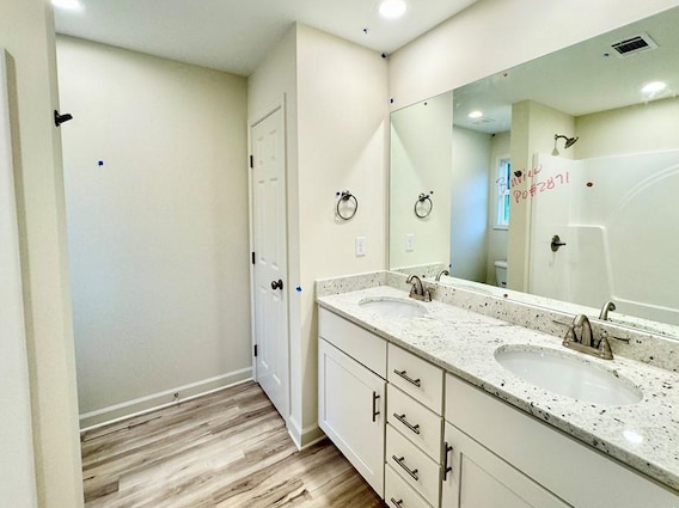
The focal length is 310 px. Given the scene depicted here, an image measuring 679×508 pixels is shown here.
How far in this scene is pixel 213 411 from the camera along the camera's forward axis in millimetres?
2318

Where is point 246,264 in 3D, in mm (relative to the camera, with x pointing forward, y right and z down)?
(2624, -765, 85)

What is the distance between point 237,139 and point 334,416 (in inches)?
82.6

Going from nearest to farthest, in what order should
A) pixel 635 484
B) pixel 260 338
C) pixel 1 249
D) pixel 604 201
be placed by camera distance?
1. pixel 635 484
2. pixel 1 249
3. pixel 604 201
4. pixel 260 338

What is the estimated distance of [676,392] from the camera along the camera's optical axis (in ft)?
2.91

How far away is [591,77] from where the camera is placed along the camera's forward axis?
46.8 inches

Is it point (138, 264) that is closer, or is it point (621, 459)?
point (621, 459)

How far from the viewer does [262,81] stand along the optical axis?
85.5 inches

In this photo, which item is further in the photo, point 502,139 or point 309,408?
point 309,408

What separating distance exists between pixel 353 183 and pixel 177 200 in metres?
1.31

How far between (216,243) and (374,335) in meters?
1.59

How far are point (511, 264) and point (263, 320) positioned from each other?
70.1 inches

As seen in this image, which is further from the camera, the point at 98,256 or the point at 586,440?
the point at 98,256

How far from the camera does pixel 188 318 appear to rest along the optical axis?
242cm

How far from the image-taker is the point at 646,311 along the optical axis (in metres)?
1.13

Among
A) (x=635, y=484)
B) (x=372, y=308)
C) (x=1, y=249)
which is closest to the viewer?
(x=635, y=484)

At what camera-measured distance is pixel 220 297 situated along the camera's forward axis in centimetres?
253

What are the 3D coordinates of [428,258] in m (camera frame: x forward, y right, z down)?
(2.00, 0.58, 0.03)

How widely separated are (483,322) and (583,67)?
45.5 inches

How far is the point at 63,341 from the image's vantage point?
1.16 meters

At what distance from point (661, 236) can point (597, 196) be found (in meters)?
0.25

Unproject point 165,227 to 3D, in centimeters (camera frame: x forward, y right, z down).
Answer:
(227, -124, -19)

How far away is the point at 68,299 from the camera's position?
1257 mm
